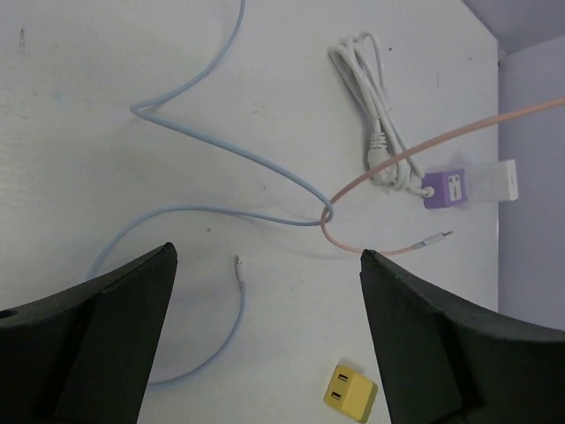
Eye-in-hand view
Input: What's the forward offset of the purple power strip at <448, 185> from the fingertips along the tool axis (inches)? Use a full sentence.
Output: The forward offset of the purple power strip at <448, 185> from the gripper's fingertips along the approach axis is 9.6 inches.
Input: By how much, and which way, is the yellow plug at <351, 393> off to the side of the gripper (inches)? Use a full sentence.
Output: The lateral offset of the yellow plug at <351, 393> from the gripper fingertips is 2.9 inches to the right.
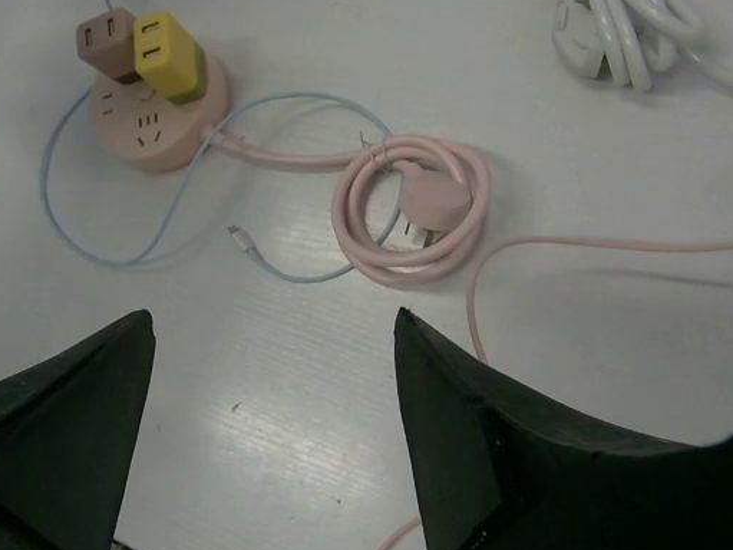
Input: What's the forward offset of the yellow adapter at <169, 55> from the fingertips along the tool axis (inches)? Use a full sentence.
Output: The forward offset of the yellow adapter at <169, 55> from the gripper's fingertips along the approach axis is 8.9 inches.
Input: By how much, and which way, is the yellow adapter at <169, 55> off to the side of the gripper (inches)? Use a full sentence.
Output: The lateral offset of the yellow adapter at <169, 55> from the gripper fingertips is 2.7 inches to the left.
